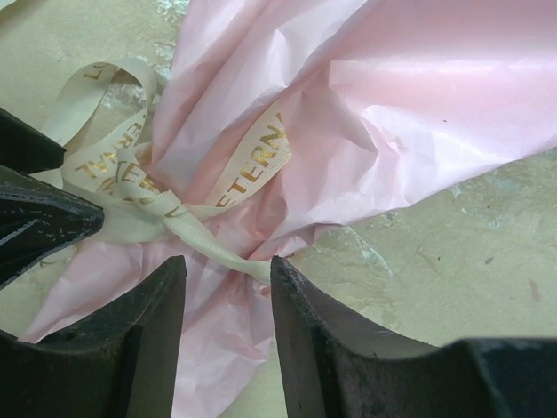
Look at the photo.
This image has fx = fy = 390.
The left/right displacement of the pink paper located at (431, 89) relative to the tool tip is 7.8 cm to the right.
The side offset from the fingertips to the cream ribbon works out to 6.6 cm to the left.
In the pointing direction, the distance still to close between the jaws and the cream ribbon is 7.4 cm.
